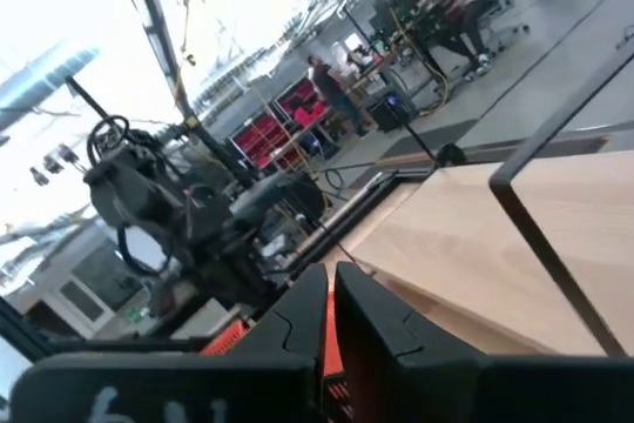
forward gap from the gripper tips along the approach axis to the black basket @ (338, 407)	17 cm
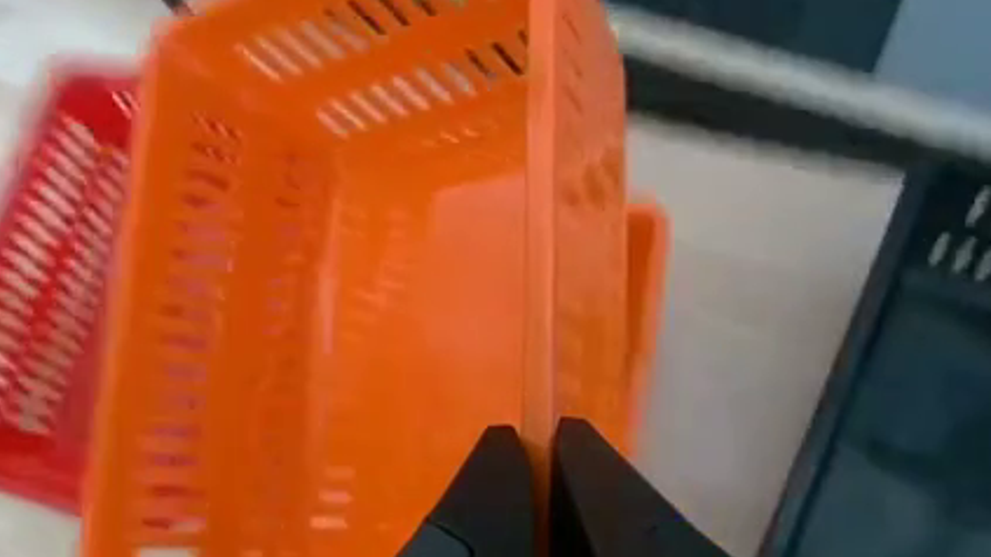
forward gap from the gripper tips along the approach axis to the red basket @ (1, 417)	15 cm
